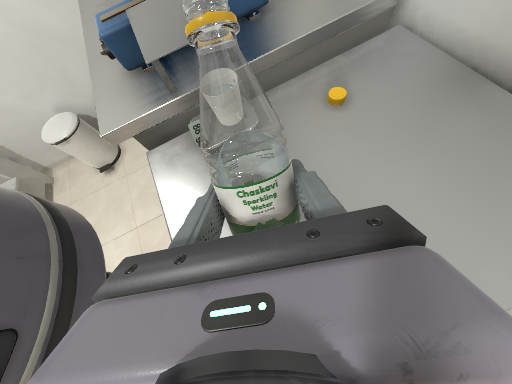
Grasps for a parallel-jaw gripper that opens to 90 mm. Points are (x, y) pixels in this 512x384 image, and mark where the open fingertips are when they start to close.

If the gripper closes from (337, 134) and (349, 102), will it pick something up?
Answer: No

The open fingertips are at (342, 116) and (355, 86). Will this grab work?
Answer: No

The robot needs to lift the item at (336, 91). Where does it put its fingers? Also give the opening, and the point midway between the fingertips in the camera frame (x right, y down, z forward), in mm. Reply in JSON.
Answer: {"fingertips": [[321, 96], [352, 100]], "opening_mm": 53, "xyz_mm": [144, -168, 342]}

